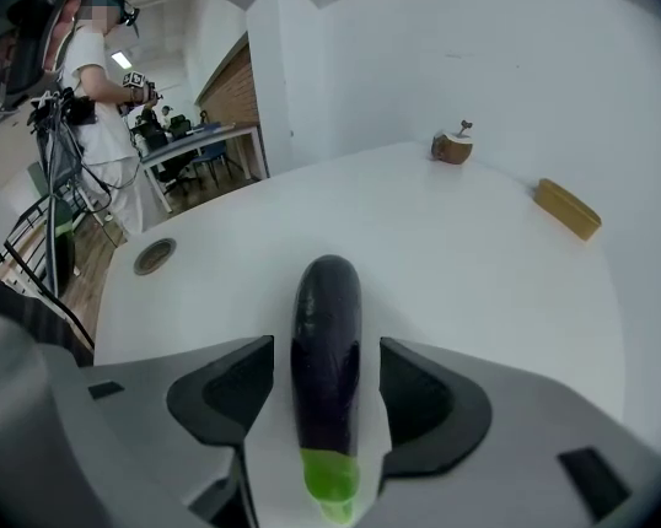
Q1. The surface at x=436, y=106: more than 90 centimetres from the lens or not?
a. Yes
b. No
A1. b

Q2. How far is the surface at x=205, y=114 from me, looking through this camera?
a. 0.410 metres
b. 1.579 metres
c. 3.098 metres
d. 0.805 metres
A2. c

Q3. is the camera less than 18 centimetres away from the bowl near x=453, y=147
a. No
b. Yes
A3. a

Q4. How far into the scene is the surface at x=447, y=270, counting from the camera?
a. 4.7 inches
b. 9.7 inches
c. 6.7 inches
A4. c

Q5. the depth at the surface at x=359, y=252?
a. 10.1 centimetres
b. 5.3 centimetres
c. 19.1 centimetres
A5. c

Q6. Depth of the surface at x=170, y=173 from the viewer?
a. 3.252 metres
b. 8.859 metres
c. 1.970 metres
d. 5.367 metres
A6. c

